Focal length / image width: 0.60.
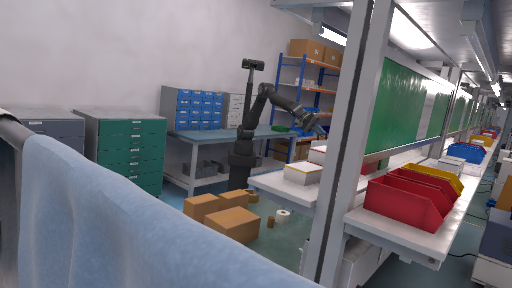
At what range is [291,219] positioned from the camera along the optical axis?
1.611 m

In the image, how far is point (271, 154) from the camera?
5.712 meters

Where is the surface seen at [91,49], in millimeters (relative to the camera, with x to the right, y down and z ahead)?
(-1556, -894, 2959)

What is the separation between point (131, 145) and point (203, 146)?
4.921ft

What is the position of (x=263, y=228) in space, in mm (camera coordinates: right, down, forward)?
(35, 396, 1467)

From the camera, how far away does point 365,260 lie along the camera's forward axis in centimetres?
100.0

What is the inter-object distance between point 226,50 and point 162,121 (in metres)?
1.654

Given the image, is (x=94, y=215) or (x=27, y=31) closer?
(x=94, y=215)

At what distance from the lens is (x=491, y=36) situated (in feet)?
3.289

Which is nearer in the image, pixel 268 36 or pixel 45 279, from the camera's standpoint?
pixel 45 279

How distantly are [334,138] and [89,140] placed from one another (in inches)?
99.78

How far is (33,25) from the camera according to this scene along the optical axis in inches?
101.43

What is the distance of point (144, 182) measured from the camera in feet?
10.252

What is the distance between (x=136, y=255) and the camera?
0.197 metres

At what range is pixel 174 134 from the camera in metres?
3.456

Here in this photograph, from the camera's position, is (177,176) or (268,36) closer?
(177,176)

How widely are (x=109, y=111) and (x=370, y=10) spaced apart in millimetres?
2881

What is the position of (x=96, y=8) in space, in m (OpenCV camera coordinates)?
(-1.485, -1.262, 2.912)

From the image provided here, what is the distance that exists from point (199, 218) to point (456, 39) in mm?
1310

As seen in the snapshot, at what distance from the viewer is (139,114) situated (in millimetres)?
3178

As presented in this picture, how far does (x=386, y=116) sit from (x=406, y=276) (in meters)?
0.681

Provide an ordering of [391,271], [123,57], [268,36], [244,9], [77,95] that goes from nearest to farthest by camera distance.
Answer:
[391,271], [77,95], [123,57], [244,9], [268,36]

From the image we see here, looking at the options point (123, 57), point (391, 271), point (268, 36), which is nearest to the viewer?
point (391, 271)
